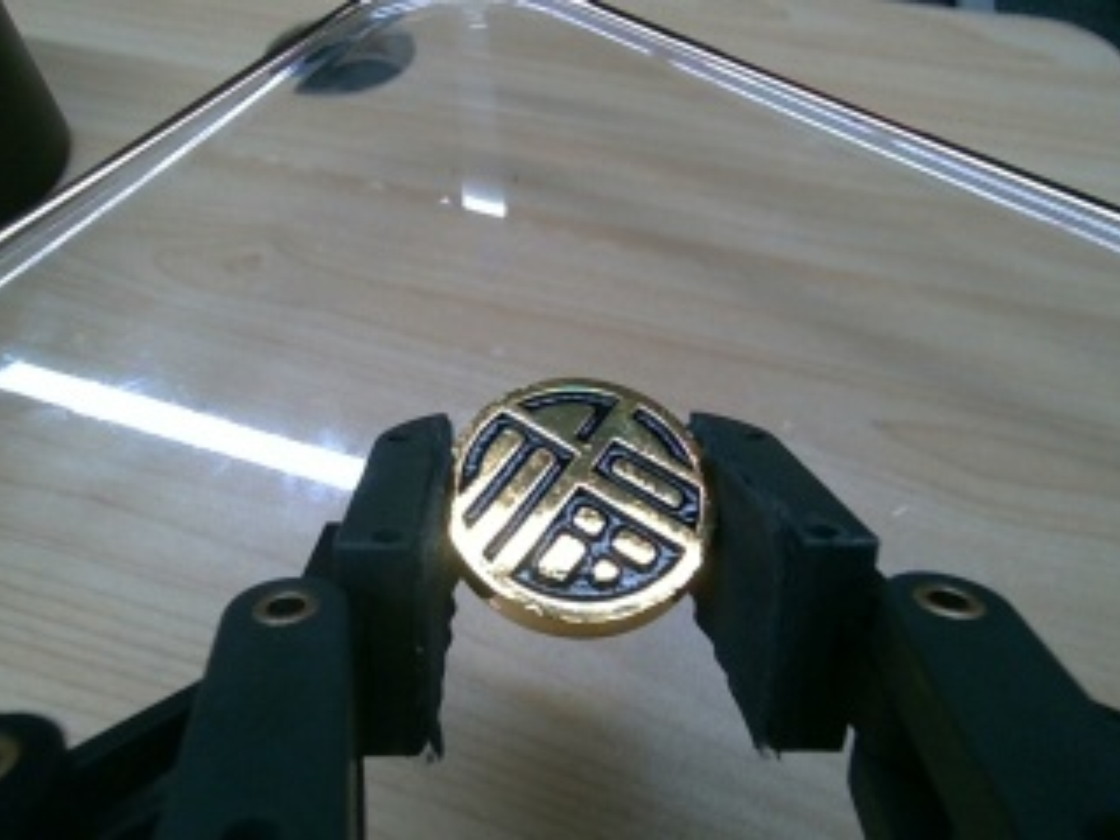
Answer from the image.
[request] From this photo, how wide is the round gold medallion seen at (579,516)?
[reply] about 29 millimetres
